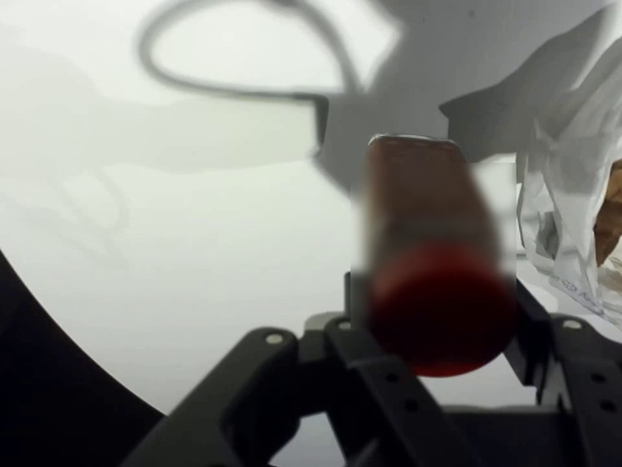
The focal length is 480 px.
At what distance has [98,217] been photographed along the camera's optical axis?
1.217 feet

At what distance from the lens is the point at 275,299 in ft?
1.39

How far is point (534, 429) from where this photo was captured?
0.09 metres

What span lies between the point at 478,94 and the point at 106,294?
13.45 inches

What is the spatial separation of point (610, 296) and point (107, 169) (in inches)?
15.47

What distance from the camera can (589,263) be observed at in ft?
0.93

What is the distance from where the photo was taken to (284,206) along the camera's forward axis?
357mm

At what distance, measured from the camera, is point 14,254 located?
1.308ft

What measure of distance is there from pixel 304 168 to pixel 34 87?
173 millimetres

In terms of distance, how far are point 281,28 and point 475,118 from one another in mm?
136

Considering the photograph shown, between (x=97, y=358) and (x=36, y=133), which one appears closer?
(x=36, y=133)

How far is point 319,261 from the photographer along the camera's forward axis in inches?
15.46

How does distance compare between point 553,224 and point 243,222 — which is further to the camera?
point 243,222

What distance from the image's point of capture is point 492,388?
510 mm

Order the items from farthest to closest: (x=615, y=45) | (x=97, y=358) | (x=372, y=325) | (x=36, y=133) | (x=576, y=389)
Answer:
(x=97, y=358)
(x=36, y=133)
(x=615, y=45)
(x=372, y=325)
(x=576, y=389)

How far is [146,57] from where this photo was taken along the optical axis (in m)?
0.29

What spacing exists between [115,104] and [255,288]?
183mm

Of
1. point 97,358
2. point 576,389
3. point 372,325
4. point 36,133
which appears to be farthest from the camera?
point 97,358

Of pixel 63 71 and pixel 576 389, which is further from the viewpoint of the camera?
pixel 63 71

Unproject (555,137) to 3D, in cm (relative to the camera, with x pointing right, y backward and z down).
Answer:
(15.6, -29.3, -6.1)

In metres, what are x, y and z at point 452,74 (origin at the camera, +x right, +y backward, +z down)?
(0.088, -0.290, -0.098)

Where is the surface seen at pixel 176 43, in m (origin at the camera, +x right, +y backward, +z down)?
(-0.078, -0.284, -0.111)

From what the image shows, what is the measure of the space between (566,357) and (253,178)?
26.9 centimetres
